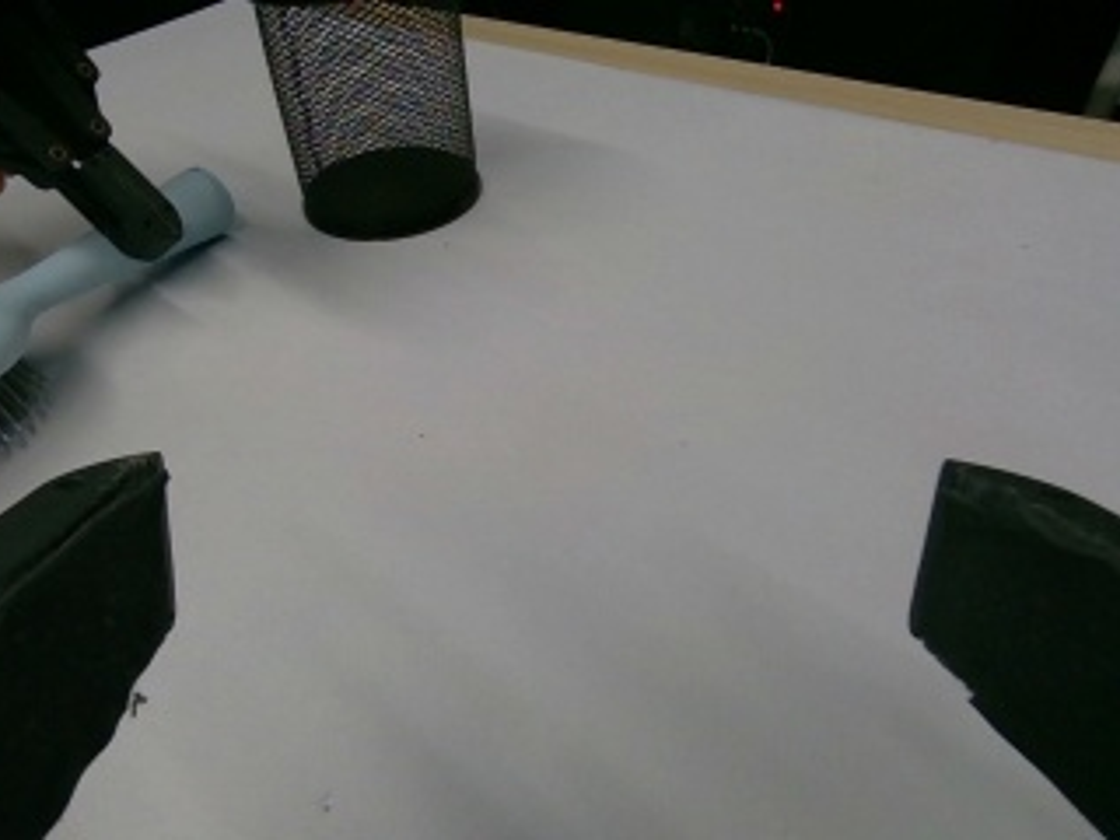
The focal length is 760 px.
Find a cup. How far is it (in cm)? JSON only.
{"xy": [365, 57], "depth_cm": 28.1}
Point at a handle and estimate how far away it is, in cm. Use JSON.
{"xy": [85, 267], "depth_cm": 28.9}
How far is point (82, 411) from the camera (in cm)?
26.6
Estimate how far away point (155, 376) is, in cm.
27.5
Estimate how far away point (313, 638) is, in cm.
18.8
